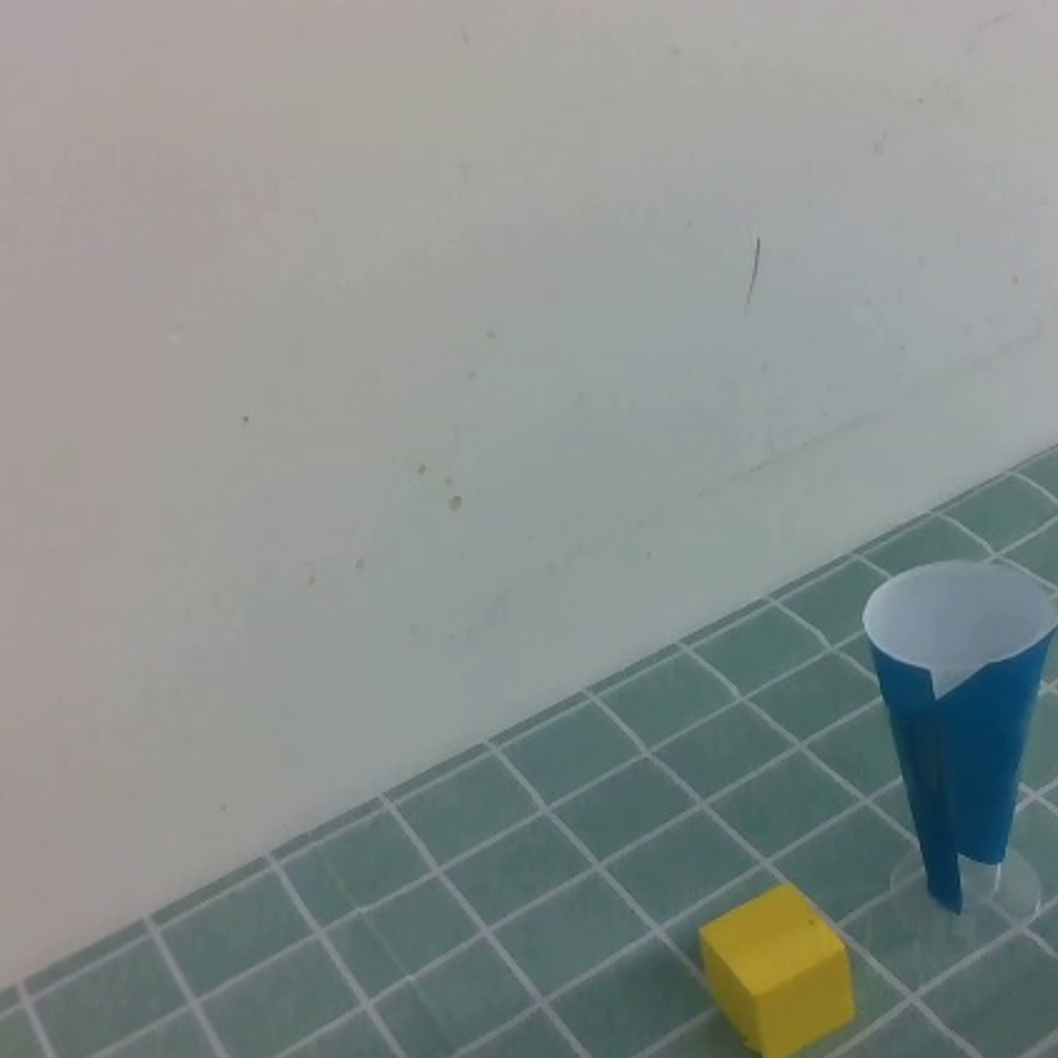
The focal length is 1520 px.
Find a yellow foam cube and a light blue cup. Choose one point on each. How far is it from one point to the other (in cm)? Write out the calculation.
Yellow foam cube: at (773, 961), depth ≈ 49.5 cm
Light blue cup: at (958, 630), depth ≈ 48.8 cm
Offset across the image ≈ 12.3 cm
Depth offset = 49.5 - 48.8 = 0.7 cm
Total distance = sqrt(offset across the image^2 + depth offset^2) = sqrt(12.3^2 + 0.7^2) = 12.3 cm
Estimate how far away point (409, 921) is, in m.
0.58
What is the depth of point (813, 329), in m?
0.68
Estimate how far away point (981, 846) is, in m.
0.52
